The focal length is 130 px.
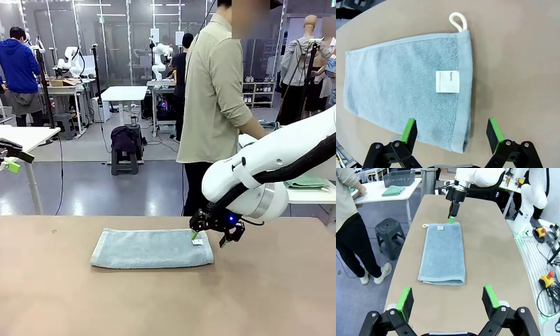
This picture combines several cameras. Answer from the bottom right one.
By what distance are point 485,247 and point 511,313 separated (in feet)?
1.760

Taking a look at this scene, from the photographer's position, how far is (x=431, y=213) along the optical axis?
2.496 feet

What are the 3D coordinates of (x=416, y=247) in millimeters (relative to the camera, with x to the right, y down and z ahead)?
(-140, -31, 569)

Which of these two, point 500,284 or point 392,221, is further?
point 392,221

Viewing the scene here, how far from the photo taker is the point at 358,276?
120.3 centimetres

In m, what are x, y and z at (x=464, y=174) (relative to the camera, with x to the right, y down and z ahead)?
(0.080, -0.365, 0.493)

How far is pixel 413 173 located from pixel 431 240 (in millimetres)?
917

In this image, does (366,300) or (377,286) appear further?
(377,286)

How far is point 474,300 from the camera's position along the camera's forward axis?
42.9 cm

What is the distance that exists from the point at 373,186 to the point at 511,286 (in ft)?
5.139

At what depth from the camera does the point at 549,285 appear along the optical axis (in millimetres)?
571

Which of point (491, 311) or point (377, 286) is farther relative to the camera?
point (377, 286)

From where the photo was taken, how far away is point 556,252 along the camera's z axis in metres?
0.609

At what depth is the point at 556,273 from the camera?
661 millimetres

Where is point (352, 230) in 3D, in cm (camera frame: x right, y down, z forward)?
(-68.3, -17.9, 72.7)

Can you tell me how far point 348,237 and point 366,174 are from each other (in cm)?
382.3

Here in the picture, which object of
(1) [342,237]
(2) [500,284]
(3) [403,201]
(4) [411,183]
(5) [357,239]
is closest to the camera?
(2) [500,284]

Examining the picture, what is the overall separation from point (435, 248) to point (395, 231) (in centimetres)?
98.9

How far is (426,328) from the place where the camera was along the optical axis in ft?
1.167

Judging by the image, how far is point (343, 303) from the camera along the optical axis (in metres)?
1.076

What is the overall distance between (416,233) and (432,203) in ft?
1.115

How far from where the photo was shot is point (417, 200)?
2618mm

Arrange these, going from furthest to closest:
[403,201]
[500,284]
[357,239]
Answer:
[403,201] > [357,239] > [500,284]
